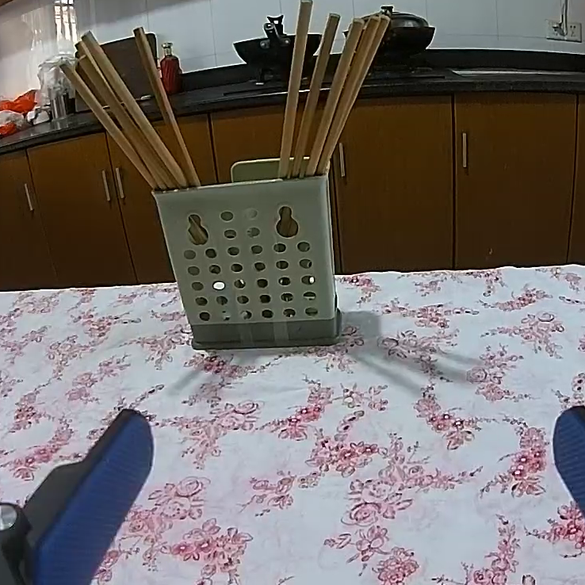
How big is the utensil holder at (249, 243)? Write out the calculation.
Real size ≈ 15.3 cm
Edge pixels: (238, 163), (256, 347)
Apparent size = √((256 − 238)² + (347 − 163)²) = 185 px
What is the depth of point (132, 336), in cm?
42.1
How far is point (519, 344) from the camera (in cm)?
37.9
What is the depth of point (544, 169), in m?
1.447
